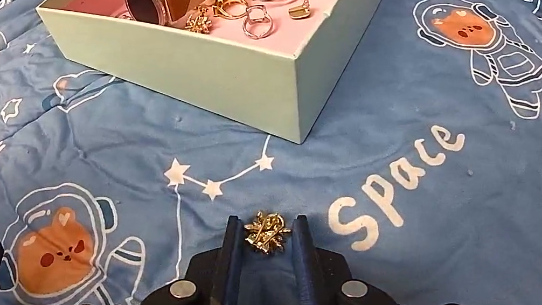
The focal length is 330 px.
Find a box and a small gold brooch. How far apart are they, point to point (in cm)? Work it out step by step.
Box: pixel (213, 73), depth ≈ 13.4 cm
Small gold brooch: pixel (266, 233), depth ≈ 12.0 cm
Difference in the image plane ≈ 6.6 cm
Depth difference = 13.4 − 12.0 = 1.4 cm
Total distance = √(difference in the image plane² + depth difference²) = √(6.6² + 1.4²) = 6.7 cm
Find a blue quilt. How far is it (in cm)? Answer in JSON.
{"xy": [428, 94], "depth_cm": 15.1}
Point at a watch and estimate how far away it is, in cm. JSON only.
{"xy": [153, 0], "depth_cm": 18.6}
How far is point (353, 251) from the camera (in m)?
0.114
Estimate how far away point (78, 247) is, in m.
0.122
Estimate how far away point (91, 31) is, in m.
0.161
